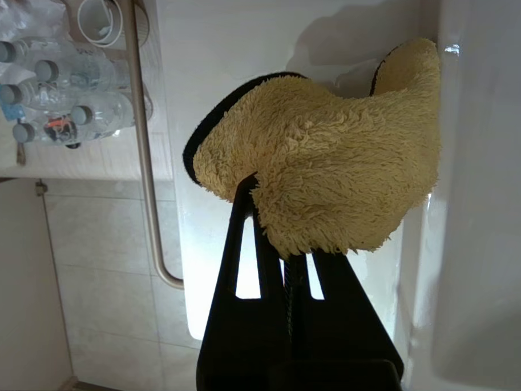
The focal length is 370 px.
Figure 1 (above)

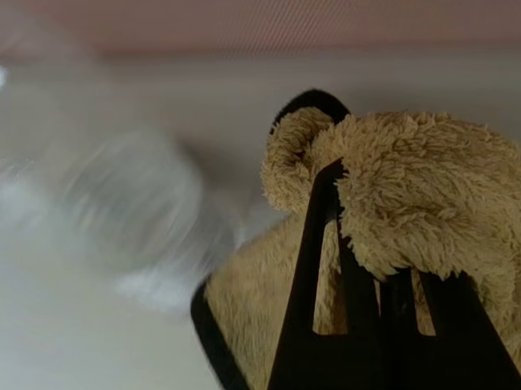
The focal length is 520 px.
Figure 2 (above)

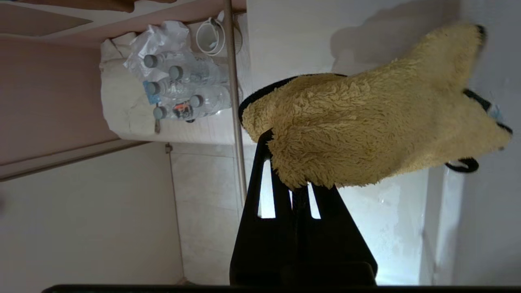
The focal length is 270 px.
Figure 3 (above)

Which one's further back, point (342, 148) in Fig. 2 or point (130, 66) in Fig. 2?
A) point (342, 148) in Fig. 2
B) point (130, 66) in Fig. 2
B
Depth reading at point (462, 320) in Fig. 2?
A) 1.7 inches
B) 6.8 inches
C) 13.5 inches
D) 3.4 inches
D
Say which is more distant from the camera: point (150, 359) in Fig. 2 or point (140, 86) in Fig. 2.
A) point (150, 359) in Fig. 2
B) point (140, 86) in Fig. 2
A
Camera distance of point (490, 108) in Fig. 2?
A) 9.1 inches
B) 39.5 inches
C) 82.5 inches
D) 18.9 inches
A
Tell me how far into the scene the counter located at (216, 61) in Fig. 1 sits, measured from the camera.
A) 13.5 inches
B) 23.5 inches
A
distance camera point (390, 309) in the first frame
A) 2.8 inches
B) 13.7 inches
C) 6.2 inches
B
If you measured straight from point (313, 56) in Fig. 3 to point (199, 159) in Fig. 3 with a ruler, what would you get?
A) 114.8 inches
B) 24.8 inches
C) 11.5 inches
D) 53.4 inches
D
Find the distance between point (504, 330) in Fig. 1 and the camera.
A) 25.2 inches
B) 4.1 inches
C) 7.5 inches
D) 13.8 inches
D
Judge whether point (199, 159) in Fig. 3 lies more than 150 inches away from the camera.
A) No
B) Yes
A
